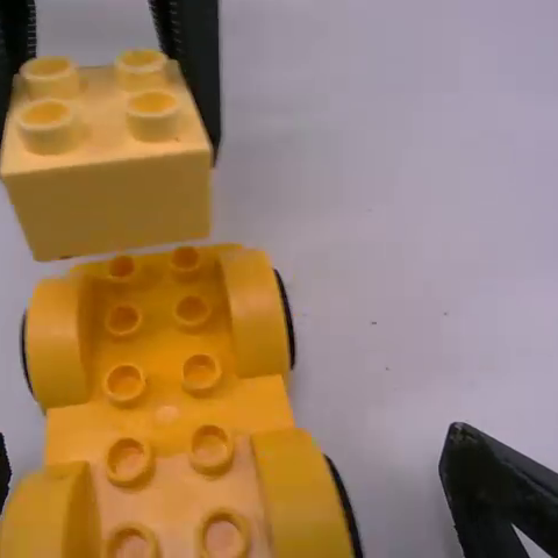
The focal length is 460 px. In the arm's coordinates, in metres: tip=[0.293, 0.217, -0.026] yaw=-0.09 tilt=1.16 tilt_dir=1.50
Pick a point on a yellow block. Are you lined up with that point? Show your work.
Yellow block: pixel (107, 204)
Where the gripper would land if lowered straight down: (223, 451)
Error right in the image ≈ -0.017 m
Error up in the image ≈ 0.023 m
Image right, in the arm's axes = (cos(yaw), sin(yaw)) = (cos(-0.09), sin(-0.09)) = (0.996, -0.090)
Image up, in the arm's axes = (-sin(yaw), cos(yaw)) = (0.090, 0.996)
Move = error right × image right + error up × image up = -0.017 × (0.996, -0.090) + 0.023 × (0.090, 0.996) = (-0.015, 0.024) m
Target = tip + move = (0.293, 0.217) + (-0.015, 0.024) = (0.278, 0.241) m
Distance to move = √((-0.015)² + 0.024²) = 0.028 m
Lined up (within 0.02 m)? 0.028 ≥ 0.02, so no
